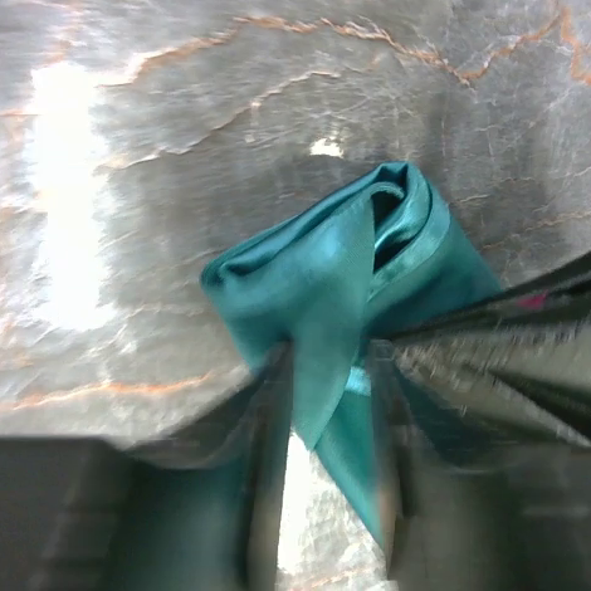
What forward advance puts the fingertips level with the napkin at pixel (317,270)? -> 0.5 in
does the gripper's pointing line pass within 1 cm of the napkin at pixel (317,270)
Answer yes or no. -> No
